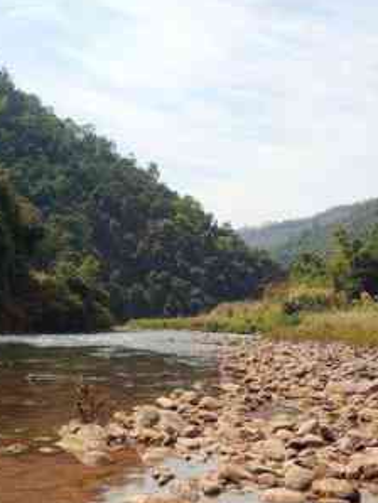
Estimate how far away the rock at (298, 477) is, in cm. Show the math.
Endpoints: (282, 478), (313, 477)
Actual size: about 18.7 cm
Size in pixels = sqrt((313 - 282)^2 + (478 - 477)^2) = 31 px
Focal length: about 760 px
Distance from the camera = focal length * actual size / size in pixels = 760 * 18.7 / 31 = 458.5 cm
